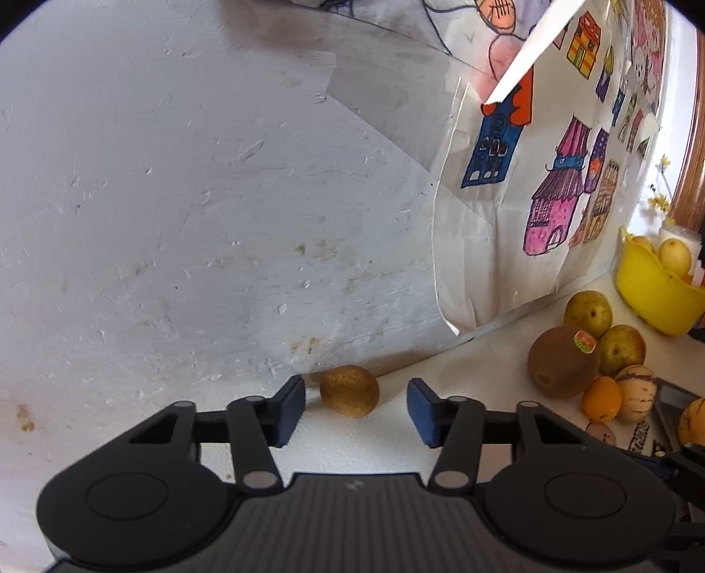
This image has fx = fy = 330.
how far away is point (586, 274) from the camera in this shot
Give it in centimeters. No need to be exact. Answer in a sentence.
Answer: The z-distance from the camera to point (586, 274) is 37 centimeters.
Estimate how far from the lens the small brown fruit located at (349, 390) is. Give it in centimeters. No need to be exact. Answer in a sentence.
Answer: The camera is separated from the small brown fruit located at (349, 390) by 15 centimeters.
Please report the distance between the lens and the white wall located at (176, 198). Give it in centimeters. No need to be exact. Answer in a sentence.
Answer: The white wall located at (176, 198) appears at a camera distance of 8 centimeters.
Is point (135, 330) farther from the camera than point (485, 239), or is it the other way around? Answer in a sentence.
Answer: Comparing point (485, 239) and point (135, 330), the more distant object is point (485, 239).
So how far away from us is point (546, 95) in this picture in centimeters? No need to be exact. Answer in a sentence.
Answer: The distance between the camera and point (546, 95) comes out to 13 centimeters.
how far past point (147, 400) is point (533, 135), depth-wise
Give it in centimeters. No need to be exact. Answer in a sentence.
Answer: Depth-wise, point (533, 135) exceeds point (147, 400) by 3 centimeters.
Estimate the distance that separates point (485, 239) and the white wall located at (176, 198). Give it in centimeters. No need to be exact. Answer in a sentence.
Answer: The segment joining point (485, 239) and the white wall located at (176, 198) has a length of 15 centimeters.
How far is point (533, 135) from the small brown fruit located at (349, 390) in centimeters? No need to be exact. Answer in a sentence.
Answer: The segment joining point (533, 135) and the small brown fruit located at (349, 390) has a length of 17 centimeters.
